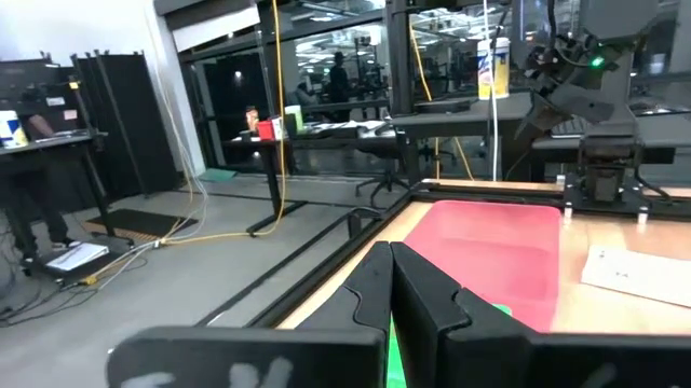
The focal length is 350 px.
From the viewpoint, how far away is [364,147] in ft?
7.582

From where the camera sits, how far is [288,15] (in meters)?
3.602

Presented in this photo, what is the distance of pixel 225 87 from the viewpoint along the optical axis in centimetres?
427.1

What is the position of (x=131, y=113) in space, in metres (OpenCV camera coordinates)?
(-2.518, -0.975, 4.012)

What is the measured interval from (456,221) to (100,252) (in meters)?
3.000

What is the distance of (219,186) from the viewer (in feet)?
14.895

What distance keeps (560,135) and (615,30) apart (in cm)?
62.7

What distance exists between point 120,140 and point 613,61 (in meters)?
4.679

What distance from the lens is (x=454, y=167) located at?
310.6 centimetres

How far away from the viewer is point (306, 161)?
437.1 centimetres

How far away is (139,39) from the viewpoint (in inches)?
161.00

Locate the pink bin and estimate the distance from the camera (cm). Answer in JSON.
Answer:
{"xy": [497, 248], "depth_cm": 56.0}

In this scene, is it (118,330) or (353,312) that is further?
(118,330)

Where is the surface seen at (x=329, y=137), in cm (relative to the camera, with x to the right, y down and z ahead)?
(-12.7, -40.8, 236.5)

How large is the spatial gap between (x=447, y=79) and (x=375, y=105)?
27.71 inches

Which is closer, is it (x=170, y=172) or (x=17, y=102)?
(x=17, y=102)

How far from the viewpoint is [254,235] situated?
2.939 metres
